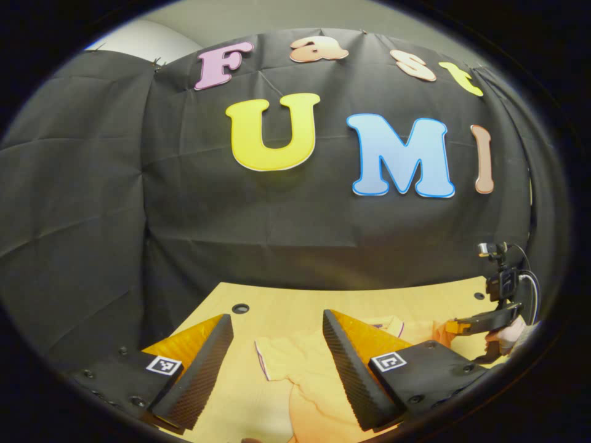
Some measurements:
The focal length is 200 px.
Input: The point at x=273, y=340 vs the point at x=396, y=101: is the first one farther from the camera? (Y/N)
Output: N
Input: Figure out whether the point at x=380, y=144 or the point at x=154, y=247 is nearer the camera.
Output: point at x=380, y=144
Input: From where this photo was taken, how far away is the point at x=215, y=163 in millimetres? Digits only.
Output: 736
Input: In three-dimensional space, how far apart are the point at x=273, y=340 and the point at x=396, y=101 in millimetres? Digits only.
Output: 1075
Input: Tell me how far into the scene the point at x=137, y=226 sits, measured from the camera. Report lengths in millimetres. Digits only.
Output: 744
